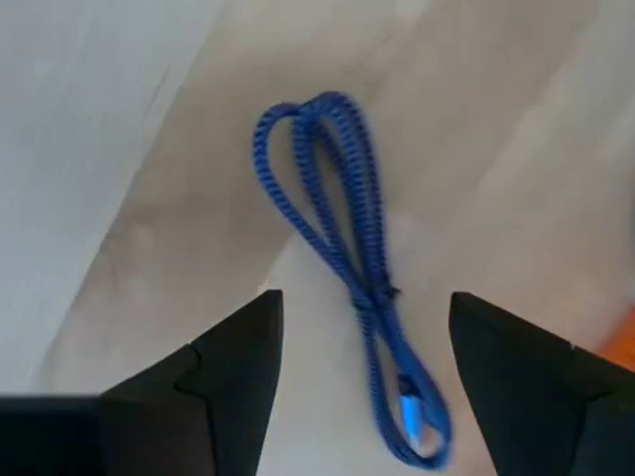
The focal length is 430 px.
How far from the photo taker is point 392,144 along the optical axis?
13.3 cm

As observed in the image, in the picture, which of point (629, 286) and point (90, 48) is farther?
point (629, 286)

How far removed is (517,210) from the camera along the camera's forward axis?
15.1cm

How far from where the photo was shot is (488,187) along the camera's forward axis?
0.146 meters

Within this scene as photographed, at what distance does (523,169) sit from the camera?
0.146 metres

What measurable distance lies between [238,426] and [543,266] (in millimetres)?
137

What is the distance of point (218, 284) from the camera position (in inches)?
5.40

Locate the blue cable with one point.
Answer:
(339,198)

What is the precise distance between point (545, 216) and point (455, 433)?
10.0 cm

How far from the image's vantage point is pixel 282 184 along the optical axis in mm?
130

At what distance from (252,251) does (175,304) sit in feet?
0.096

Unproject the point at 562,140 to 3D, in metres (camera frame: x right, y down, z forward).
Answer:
(0.085, -0.034, 0.145)

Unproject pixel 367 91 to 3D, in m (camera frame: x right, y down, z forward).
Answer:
(0.015, -0.043, 0.125)

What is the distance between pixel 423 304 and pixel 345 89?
8.1 centimetres

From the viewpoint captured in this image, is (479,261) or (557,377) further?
(479,261)

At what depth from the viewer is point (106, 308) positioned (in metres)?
0.132

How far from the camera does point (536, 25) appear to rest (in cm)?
12.9
